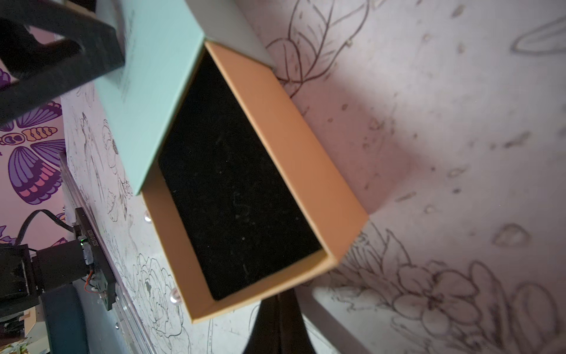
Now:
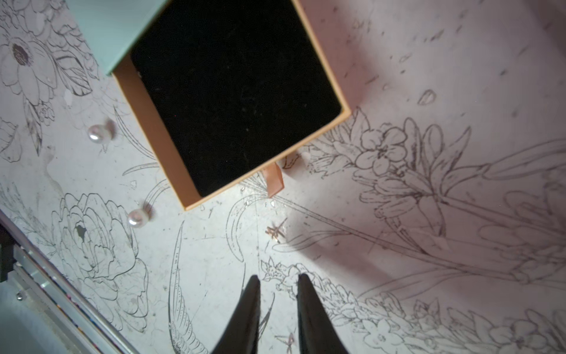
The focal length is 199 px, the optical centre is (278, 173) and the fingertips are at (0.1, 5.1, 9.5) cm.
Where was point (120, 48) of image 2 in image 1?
[144, 167]
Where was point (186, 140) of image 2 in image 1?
[198, 242]
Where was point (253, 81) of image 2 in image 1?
[243, 187]
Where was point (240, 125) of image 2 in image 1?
[237, 232]
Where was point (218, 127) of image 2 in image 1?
[220, 230]
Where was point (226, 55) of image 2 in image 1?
[219, 161]
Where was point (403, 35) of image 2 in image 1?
[449, 139]
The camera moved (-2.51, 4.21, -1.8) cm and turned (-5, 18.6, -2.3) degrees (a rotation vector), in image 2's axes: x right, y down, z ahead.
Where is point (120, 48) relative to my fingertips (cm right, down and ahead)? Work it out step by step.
In image 1: (144, 167)
Lens distortion: small
Corrected for the turn = (144, 167) rotated by (5, -18.6, 2.3) degrees = (17, 135)
Shift in x = 17 - 120 = -103 px
Pixels from centre = 17 - 278 = -261 px
Depth = (focal length * move right - pixels from centre * move ahead) / shift = (199 * (-2.51) - (-261) * (-1.8)) / (-103) = (-499.49 - 469.8) / (-103) = -969.29 / (-103) = 9.4 cm
Right of the camera ≈ -7.5 cm
Down from the camera ≈ -5.5 cm
From the fingertips = (right, down, depth) - fingertips = (-7.5, -5.5, 9.4) - (0.1, 5.1, 9.5) = (-7.6, -10.6, -0.1) cm
If I closed now, would that point be between the fingertips? no
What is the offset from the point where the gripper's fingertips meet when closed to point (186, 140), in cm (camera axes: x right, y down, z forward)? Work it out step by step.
In image 1: (198, 242)
Lens distortion: small
Corrected for the turn = (198, 242) rotated by (5, -18.6, 2.3) degrees = (109, 230)
Shift in y = 230 - 140 = 90 px
Pixels from centre = 230 - 173 = 57 px
Depth = (focal length * move down - pixels from centre * move ahead) / shift = (199 * 4.21 - 57 * (-1.8)) / 90 = (837.79 - (-102.6)) / 90 = 940.39 / 90 = 10.4 cm
Right of the camera = (x - centre x) * depth / focal length = (186 - 278) * 10.4 / 199 = -4.8 cm
Down from the camera = (y - centre y) * depth / focal length = (140 - 173) * 10.4 / 199 = -1.7 cm
From the fingertips = (right, down, depth) - fingertips = (-4.8, -1.7, 10.4) - (0.1, 5.1, 9.5) = (-4.9, -6.8, 0.9) cm
If I closed now, would that point be between the fingertips? no
